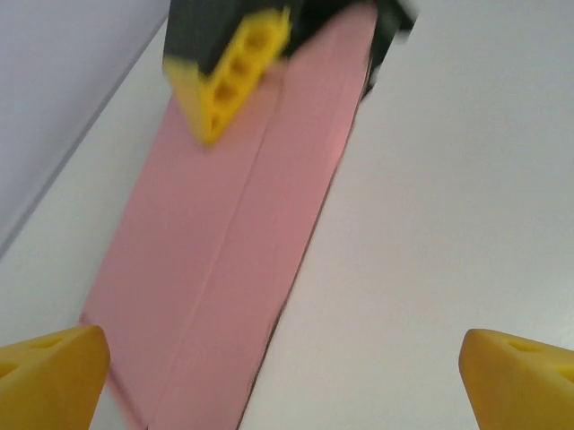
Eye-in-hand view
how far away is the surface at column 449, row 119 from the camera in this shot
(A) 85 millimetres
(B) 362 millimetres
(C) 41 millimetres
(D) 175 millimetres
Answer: B
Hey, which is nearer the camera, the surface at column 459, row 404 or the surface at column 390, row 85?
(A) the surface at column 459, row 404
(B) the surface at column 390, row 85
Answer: A
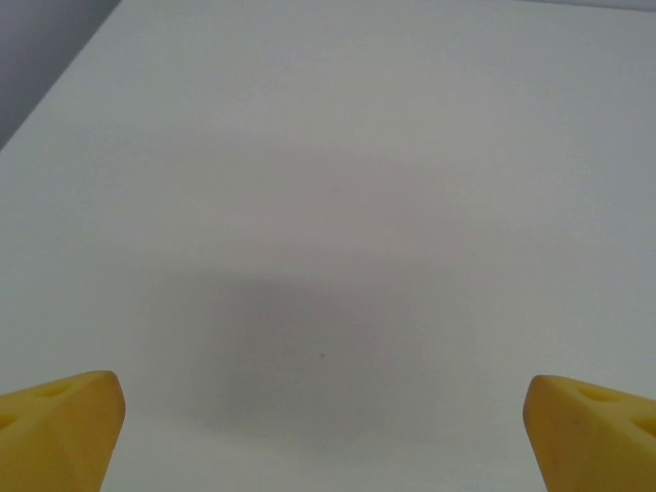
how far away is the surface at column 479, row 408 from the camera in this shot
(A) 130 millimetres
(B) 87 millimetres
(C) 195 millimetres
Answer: C
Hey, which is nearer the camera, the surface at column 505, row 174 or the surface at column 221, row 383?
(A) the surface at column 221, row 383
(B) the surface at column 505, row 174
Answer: A
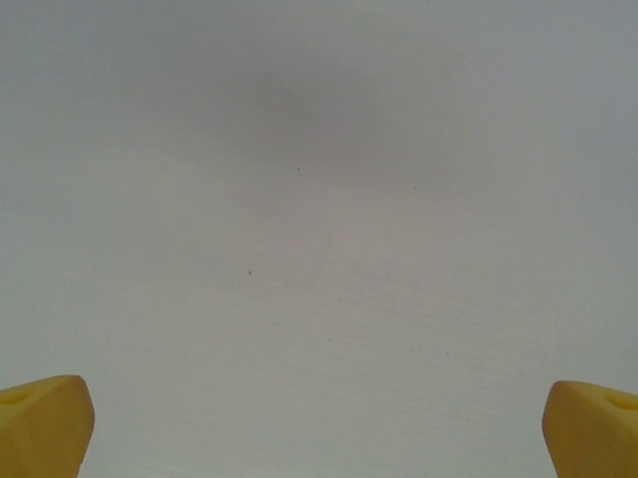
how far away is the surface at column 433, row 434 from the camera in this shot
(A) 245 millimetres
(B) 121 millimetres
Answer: A
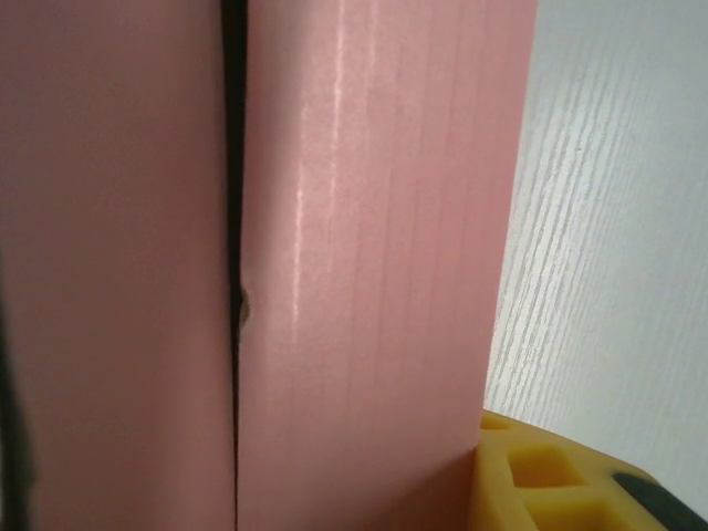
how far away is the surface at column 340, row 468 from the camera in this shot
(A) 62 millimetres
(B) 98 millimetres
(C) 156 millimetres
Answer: A
